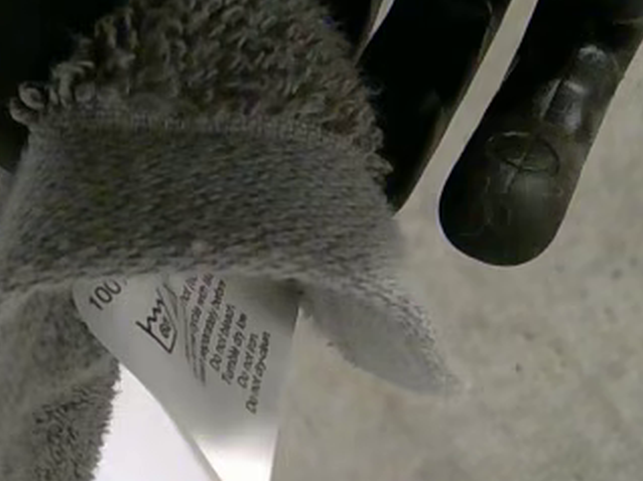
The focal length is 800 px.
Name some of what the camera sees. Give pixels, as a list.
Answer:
- white care label [206,375]

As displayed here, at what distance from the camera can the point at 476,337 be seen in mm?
667

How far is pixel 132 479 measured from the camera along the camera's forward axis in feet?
1.967

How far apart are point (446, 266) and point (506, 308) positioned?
59mm

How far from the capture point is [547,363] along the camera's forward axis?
0.653m

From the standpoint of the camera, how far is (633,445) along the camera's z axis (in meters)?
0.637

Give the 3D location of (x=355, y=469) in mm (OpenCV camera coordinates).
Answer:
(29, 201, 694)

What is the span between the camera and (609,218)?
64.0 cm

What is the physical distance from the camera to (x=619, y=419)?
640mm

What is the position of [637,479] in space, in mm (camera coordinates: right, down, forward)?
(246, 188, 636)

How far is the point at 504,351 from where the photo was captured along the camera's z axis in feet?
2.169

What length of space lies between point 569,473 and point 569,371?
0.272 feet

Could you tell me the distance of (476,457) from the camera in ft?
2.189

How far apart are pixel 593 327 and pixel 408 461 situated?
189mm
